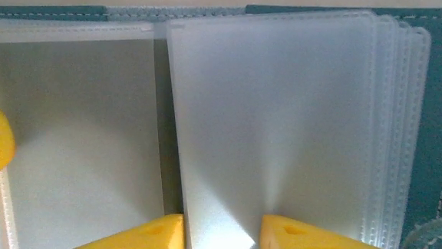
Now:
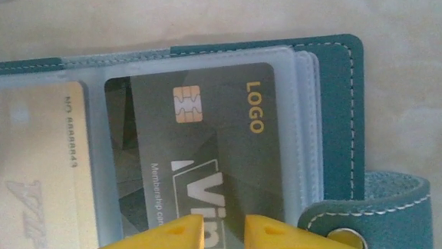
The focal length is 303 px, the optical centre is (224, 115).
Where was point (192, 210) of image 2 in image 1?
moved
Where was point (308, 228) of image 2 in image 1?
on the gripper
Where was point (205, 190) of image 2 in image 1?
moved
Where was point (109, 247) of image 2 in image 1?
on the gripper
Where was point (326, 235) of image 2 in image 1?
on the gripper
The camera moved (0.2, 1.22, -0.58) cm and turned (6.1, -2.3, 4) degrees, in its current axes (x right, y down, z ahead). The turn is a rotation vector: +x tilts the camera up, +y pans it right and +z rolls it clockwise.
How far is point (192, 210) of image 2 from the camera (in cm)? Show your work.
Match in image 1: it moved, so can't triangulate
Depth by eye ≈ 9.4 cm
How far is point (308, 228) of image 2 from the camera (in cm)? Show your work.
Match in image 1: it moves with the camera, so can't triangulate
Depth by eye ≈ 7.8 cm
